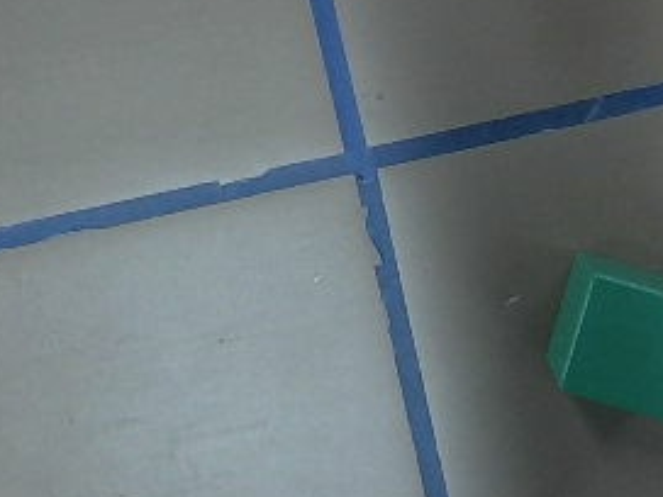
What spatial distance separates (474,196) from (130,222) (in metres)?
0.152

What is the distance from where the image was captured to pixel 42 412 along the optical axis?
1.710 ft

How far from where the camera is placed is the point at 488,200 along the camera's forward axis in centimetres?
49.1

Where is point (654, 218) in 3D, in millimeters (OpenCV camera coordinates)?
(140, -13, 487)

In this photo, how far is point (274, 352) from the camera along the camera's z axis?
509 millimetres

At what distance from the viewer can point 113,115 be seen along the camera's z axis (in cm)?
49.7

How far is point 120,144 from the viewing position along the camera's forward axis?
19.64 inches

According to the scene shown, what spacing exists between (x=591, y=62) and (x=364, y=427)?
189mm

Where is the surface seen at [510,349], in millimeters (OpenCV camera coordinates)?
(79, 44, 501)

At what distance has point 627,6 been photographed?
0.473 m

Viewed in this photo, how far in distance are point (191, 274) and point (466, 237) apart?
4.82 inches

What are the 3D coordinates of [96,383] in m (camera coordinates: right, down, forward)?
(-0.104, 0.059, 0.517)

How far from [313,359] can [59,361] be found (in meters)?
0.113

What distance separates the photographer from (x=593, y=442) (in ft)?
1.658

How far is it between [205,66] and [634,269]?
206 millimetres

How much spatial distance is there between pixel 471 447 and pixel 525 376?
4.0 cm

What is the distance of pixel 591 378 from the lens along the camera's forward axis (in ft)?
1.487

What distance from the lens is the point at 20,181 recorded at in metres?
0.505
